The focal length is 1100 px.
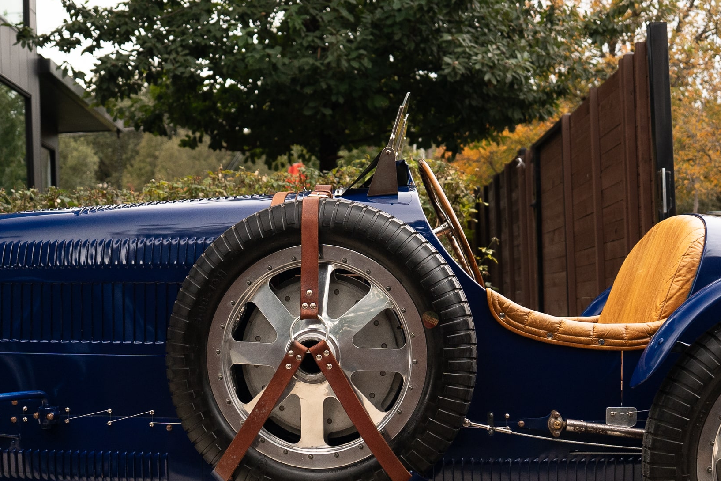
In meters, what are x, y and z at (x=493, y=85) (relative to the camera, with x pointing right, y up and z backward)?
(1.38, 1.61, -11.74)

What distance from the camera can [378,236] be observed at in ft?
9.49

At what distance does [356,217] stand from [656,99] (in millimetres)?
2285

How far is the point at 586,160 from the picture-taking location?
294 inches

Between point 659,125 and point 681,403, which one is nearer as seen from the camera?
point 681,403

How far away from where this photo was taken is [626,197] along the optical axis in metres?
5.97

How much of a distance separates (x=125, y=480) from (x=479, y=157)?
2035 cm

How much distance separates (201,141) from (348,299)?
34.9ft

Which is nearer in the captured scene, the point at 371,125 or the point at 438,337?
the point at 438,337

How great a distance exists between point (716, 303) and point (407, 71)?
30.4 ft

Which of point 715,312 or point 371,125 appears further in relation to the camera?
point 371,125

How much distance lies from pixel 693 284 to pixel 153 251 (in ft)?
5.06

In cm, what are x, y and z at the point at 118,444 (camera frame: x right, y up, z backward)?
(-70, -59, -314)

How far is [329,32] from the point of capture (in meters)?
11.0

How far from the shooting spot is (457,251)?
141 inches

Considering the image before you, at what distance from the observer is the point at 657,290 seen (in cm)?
325

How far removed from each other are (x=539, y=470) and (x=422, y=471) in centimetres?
36

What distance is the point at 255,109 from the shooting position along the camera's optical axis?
12.0 m

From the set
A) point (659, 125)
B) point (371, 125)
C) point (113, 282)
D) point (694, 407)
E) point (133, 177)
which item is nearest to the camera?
point (694, 407)

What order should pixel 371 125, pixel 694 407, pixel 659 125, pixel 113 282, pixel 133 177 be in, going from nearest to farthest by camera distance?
pixel 694 407
pixel 113 282
pixel 659 125
pixel 371 125
pixel 133 177

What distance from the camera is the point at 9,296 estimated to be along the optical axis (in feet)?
10.9

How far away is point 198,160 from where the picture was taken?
4586cm

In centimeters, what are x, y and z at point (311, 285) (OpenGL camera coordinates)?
(-13, -12, -290)
